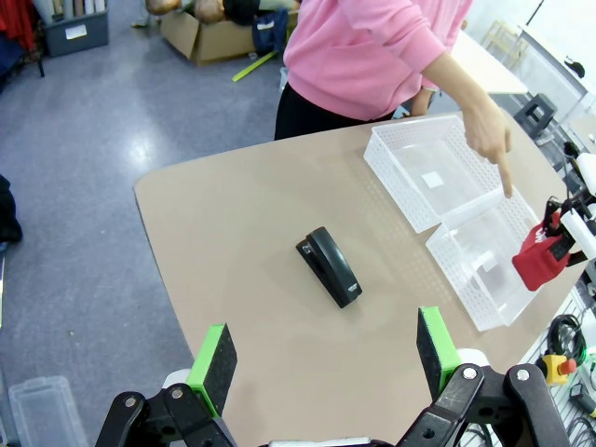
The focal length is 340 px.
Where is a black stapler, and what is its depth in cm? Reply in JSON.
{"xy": [319, 250], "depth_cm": 47.0}
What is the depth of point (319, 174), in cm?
60.9
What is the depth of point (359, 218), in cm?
58.3
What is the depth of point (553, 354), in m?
0.697
